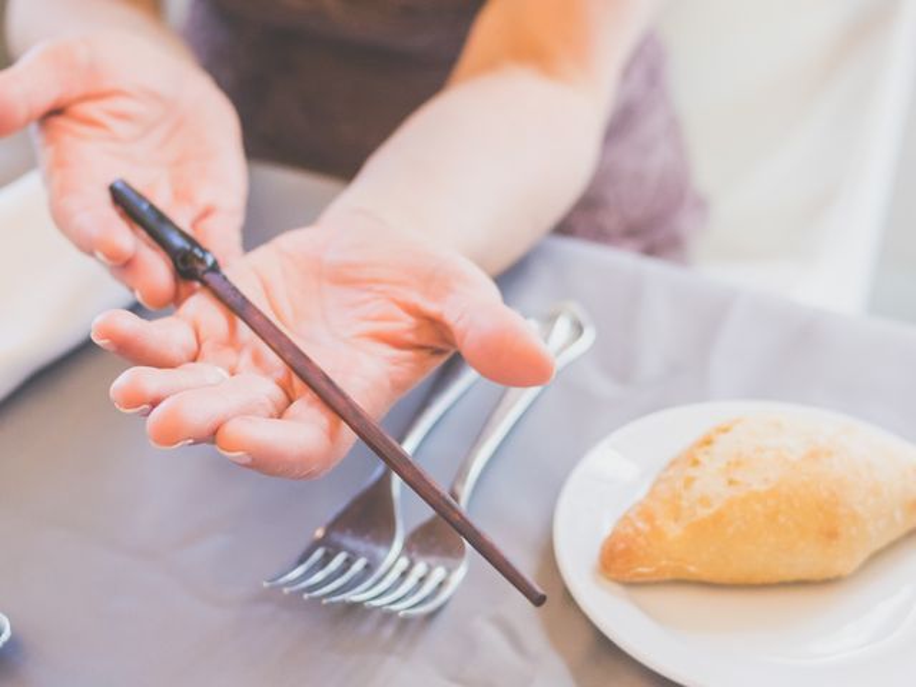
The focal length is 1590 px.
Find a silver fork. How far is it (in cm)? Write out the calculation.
Location: (434, 536)
Edge pixels: (394, 610), (580, 309)
Span in the image = √((580 − 394)² + (610 − 309)²) = 354 px
True span ≈ 16.0 cm
Distance = focal length × true span / span in the image = 1590 × 16.0 / 354 = 71.9 cm
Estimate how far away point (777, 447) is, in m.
0.727
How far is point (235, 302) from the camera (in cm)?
73.7
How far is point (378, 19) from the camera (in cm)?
107.7
